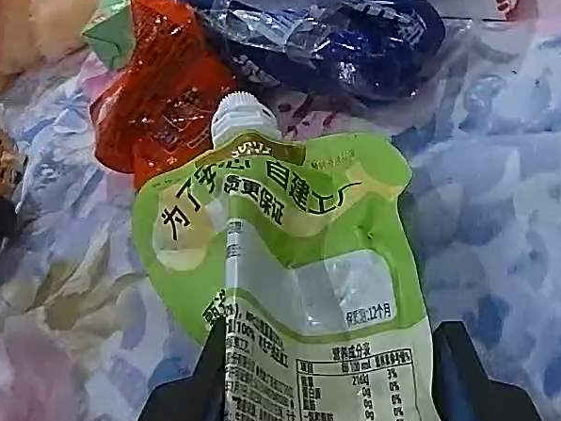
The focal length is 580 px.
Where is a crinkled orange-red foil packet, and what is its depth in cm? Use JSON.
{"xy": [158, 95], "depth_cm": 20.0}
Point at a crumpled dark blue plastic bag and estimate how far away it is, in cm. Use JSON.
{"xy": [329, 27], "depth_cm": 17.4}
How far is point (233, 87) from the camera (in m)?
0.209
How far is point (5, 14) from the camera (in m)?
0.340
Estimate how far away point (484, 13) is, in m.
0.192
